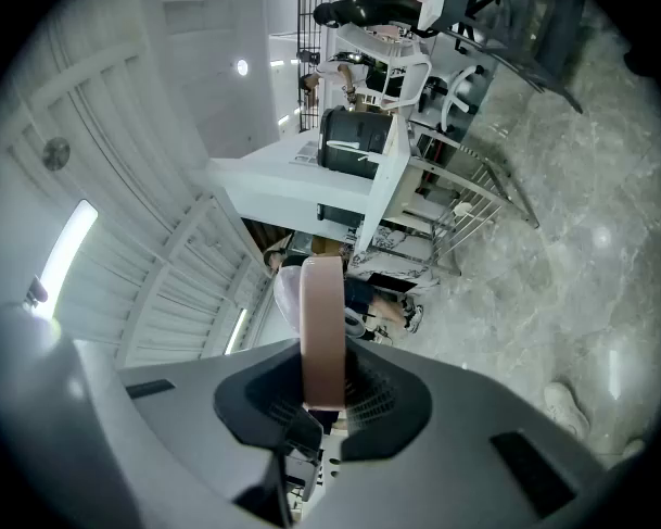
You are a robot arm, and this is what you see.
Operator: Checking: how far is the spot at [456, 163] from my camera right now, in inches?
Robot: It's 35.7 inches away.
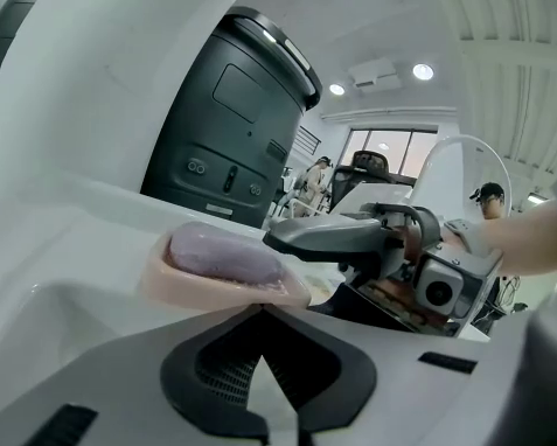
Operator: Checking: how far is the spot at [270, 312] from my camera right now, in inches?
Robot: It's 3.7 inches away.
